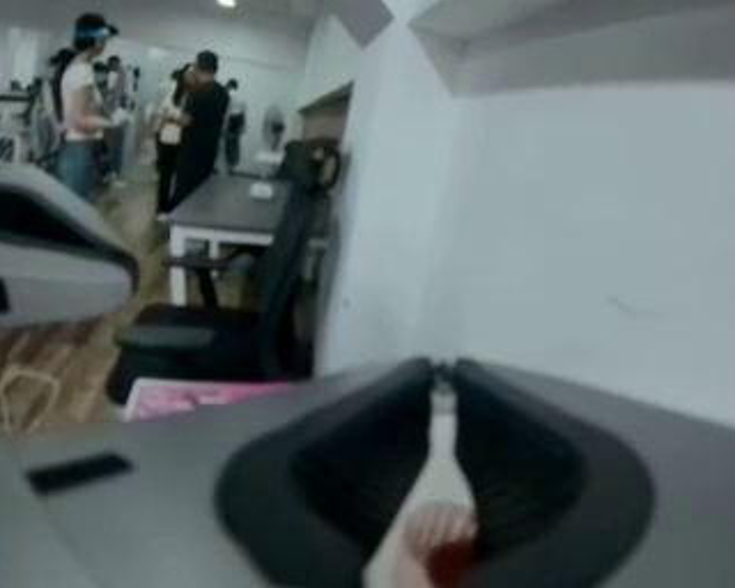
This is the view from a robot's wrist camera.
Q1. If I'm looking through this camera, how far away is the point at (182,260)? (in centimeters)
A1. 128.4cm

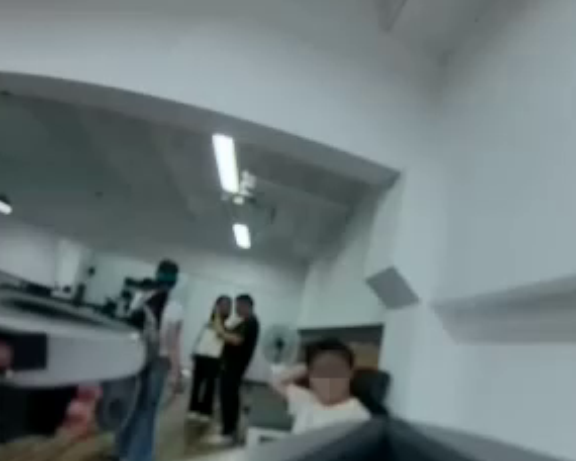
Q2. If I'm looking through this camera, how far away is the point at (180,241)? (in centimeters)
A2. 761.1cm

